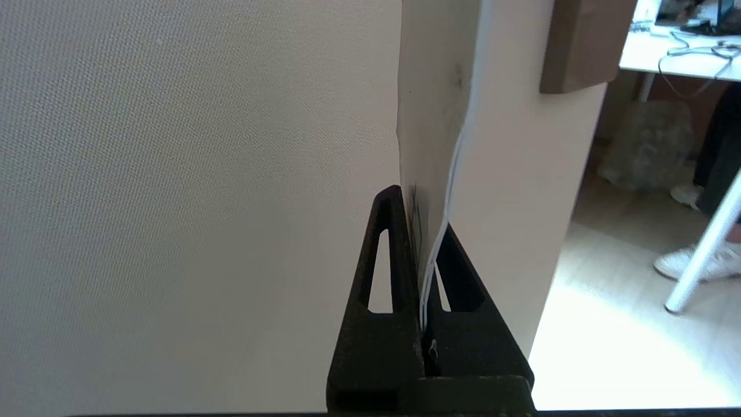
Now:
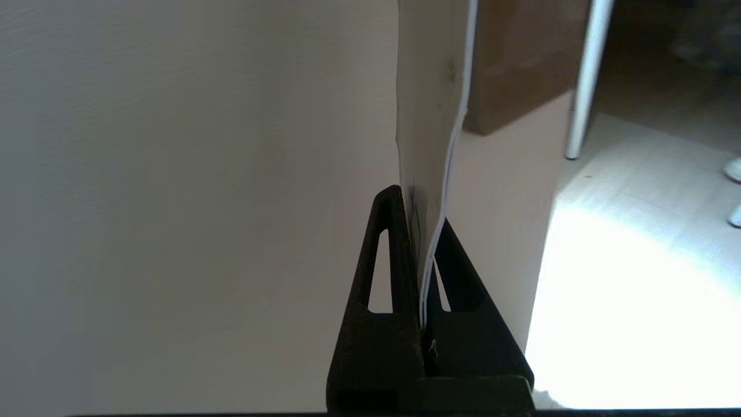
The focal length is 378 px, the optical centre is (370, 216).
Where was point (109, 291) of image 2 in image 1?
[292, 121]
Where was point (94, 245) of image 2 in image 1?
[308, 65]
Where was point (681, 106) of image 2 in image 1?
[612, 214]
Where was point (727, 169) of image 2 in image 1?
[656, 265]
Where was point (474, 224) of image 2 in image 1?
[523, 200]
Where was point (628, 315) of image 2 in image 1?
[595, 389]
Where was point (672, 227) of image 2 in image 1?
[621, 310]
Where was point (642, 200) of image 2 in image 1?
[592, 285]
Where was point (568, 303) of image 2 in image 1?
[539, 375]
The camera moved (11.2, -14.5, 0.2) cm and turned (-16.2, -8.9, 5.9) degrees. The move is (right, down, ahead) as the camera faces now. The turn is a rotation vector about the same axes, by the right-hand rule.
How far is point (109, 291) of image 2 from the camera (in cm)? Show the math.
In image 1: (292, 121)
Lens distortion: small
Corrected for the turn = (292, 121) rotated by (16.2, 8.9, -5.9) degrees = (330, 6)
Disparity in y = 6 - 291 = -285 px
Pixels from centre = 6 - 216 = -210 px
Depth = (focal length * move down - pixels from centre * move ahead) / disparity = (378 * (-14.5) - (-210) * 0.2) / (-285) = (-5481 - (-42)) / (-285) = -5439 / (-285) = 19.1 cm
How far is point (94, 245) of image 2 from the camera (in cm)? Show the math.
In image 1: (308, 65)
Lens distortion: small
Corrected for the turn = (308, 65) rotated by (16.2, 8.9, -5.9) degrees = (339, -69)
Disparity in y = -69 - 245 = -314 px
Pixels from centre = -69 - 216 = -285 px
Depth = (focal length * move down - pixels from centre * move ahead) / disparity = (378 * (-14.5) - (-285) * 0.2) / (-314) = (-5481 - (-57)) / (-314) = -5424 / (-314) = 17.3 cm
